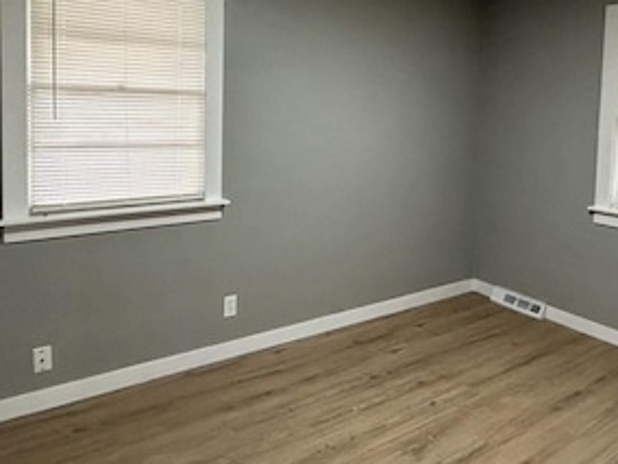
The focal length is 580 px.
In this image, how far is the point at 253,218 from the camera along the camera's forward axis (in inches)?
142

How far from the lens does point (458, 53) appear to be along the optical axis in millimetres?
4195

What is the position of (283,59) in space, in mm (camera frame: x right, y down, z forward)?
(-136, -1053, 3481)

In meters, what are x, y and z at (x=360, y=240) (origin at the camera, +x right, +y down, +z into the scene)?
(0.38, 0.04, 4.07)

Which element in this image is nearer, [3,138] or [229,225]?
[3,138]

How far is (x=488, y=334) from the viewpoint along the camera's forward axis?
12.9 ft

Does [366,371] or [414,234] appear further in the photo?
[414,234]

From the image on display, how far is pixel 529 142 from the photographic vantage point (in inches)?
160

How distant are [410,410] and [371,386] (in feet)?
1.01

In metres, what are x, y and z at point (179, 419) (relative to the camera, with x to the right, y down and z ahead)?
(-0.57, 0.85, 3.09)

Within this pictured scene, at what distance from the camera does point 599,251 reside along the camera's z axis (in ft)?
12.1

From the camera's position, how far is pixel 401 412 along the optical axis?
3052 mm

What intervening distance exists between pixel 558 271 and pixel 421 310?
1.05 m

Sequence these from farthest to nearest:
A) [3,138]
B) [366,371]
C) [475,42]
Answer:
[475,42], [366,371], [3,138]

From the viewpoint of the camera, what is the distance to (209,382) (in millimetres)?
3440

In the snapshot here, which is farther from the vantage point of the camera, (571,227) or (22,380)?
(571,227)

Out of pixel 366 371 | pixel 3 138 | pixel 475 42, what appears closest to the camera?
pixel 3 138

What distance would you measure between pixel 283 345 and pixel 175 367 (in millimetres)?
658

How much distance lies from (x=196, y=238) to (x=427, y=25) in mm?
2169

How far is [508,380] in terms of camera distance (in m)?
3.32

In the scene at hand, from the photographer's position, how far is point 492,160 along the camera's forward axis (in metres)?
4.39

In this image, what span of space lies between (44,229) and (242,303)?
1.16 metres

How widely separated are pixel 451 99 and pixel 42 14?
2723 millimetres
